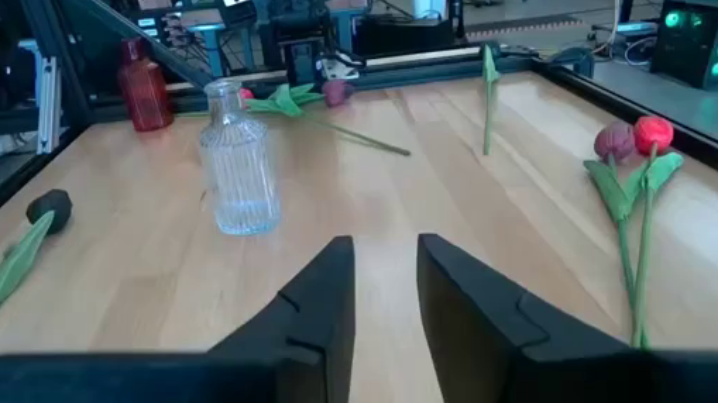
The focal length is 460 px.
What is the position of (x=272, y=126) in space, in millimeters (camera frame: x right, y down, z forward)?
(-121, -106, 629)

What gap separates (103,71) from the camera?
27.89 inches

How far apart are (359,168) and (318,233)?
4.95 inches

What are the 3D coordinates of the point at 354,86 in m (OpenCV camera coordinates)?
(-0.008, -0.187, 0.736)

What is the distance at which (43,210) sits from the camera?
1.350 feet

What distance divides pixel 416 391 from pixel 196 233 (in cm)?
24.6

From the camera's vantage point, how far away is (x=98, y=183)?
1.685 ft

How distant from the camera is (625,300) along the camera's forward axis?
0.302m

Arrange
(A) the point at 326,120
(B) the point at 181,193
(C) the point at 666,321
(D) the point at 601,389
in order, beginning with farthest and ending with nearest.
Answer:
(A) the point at 326,120
(B) the point at 181,193
(C) the point at 666,321
(D) the point at 601,389

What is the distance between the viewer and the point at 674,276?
31.8 cm

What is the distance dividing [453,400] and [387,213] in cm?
33.0

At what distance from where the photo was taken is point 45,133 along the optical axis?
0.618m

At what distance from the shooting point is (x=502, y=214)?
397 millimetres

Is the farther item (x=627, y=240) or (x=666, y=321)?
(x=627, y=240)

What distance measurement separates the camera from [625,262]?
1.083 ft

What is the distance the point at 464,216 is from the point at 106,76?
63.5 cm

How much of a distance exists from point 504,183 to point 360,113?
0.267m

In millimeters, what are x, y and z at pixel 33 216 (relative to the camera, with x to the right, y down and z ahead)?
(-308, 14, 413)

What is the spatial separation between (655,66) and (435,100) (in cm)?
348.5

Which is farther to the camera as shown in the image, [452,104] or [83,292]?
[452,104]

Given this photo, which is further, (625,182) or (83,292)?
(625,182)

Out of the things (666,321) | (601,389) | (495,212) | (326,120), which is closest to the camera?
(601,389)

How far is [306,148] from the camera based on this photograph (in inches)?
21.85
